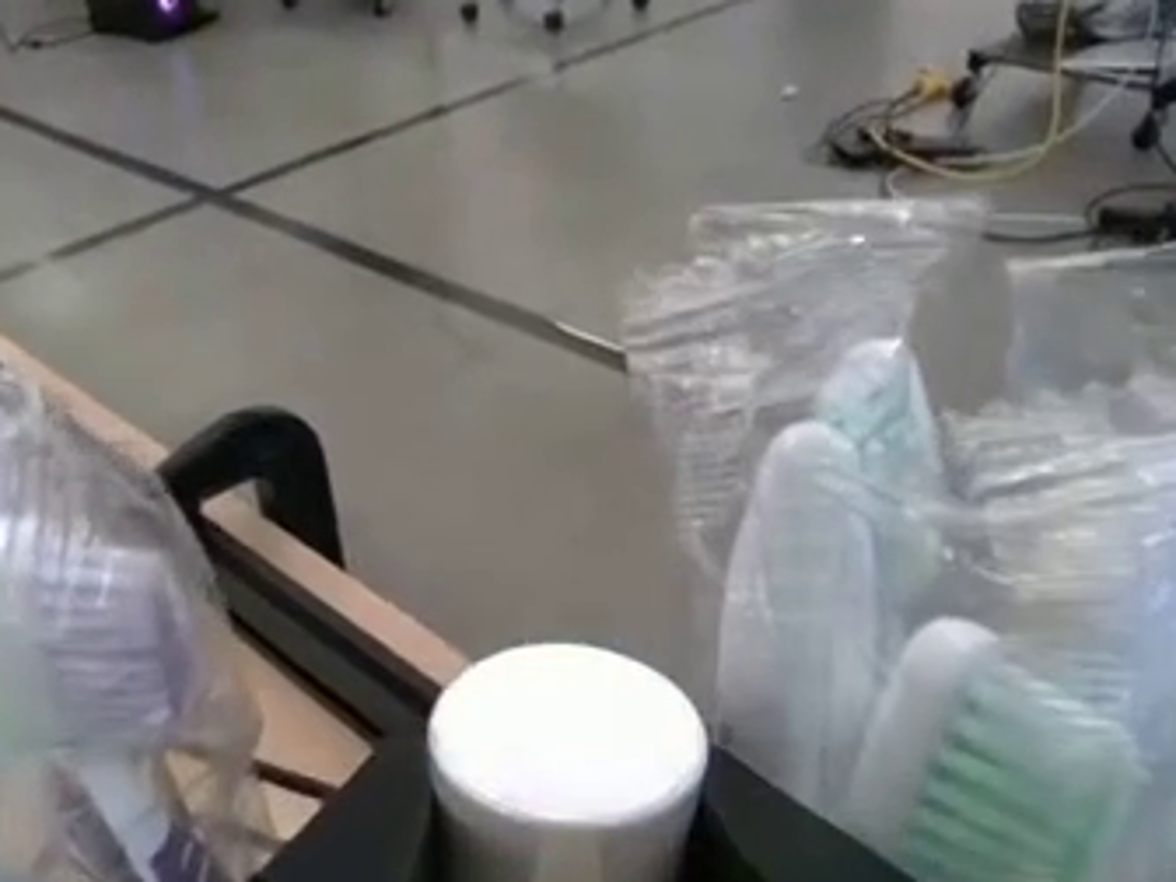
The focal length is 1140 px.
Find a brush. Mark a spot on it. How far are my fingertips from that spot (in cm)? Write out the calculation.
Where the fingertips would meet: at (555, 787), depth ≈ 10.9 cm
Brush: at (999, 778), depth ≈ 10.3 cm
Ahead = object depth − fingertip depth = 10.3 − 10.9 = -0.6 cm
Right of the fingertips ≈ 4.0 cm
Down from the fingertips ≈ -0.2 cm
Distance = √(ahead² + right² + down²) = √((-0.6)² + 4.0² + (-0.2)²) = 4.0 cm
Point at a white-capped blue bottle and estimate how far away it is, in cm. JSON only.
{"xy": [565, 729], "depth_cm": 9.4}
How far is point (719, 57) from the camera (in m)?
3.625
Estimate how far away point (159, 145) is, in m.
3.415
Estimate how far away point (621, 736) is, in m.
0.093
